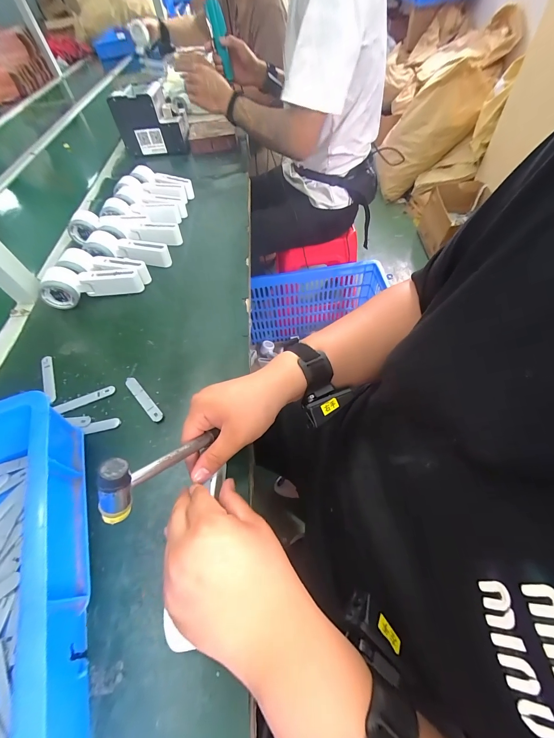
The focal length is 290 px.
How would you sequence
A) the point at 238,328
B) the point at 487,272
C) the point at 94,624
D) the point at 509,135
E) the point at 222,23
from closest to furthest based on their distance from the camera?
the point at 487,272
the point at 94,624
the point at 238,328
the point at 222,23
the point at 509,135

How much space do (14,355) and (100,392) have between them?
17.3 cm

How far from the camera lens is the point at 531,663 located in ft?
0.495

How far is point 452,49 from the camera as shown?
1866 mm

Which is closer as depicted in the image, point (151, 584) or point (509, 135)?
point (151, 584)

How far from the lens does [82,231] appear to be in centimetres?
60.9

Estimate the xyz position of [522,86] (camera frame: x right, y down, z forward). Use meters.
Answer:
(1.016, -1.169, 1.201)

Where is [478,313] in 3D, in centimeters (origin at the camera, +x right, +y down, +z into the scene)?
(15.2, -4.2, 21.9)

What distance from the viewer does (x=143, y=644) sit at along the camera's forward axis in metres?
0.272

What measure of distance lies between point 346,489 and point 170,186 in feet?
2.453

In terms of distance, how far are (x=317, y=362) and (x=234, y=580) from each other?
0.216 m

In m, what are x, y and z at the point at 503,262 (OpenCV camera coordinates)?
(0.165, -0.078, 0.212)

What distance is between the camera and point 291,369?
0.326 m

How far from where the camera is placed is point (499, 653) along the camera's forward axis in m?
0.163

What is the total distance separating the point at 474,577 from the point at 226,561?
0.164m

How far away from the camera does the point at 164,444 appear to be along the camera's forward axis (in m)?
0.379

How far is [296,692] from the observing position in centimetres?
18.4

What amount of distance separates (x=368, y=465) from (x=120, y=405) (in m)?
0.342

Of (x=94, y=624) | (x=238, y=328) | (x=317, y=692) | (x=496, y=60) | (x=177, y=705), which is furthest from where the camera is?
(x=496, y=60)

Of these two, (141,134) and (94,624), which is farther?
(141,134)

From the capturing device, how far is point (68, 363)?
464mm

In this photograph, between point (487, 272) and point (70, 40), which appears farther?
point (70, 40)

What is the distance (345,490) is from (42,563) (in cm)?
30.2
